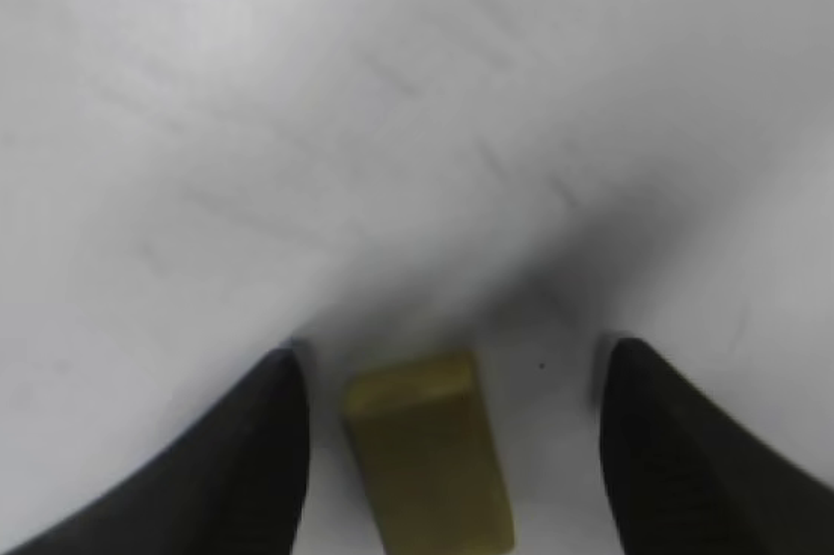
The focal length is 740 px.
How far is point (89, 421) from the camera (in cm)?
12.4
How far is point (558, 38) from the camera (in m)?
0.104
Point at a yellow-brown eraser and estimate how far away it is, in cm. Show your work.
Pixel: (429, 459)
Edges: (363, 479), (495, 448)
Span in the image = sqrt((495 - 363)^2 + (479 - 448)^2) = 136 px
Actual span: about 2.2 cm
Depth = focal length * actual span / span in the image = 740 * 2.2 / 136 = 12.0 cm
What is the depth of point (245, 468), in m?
0.089
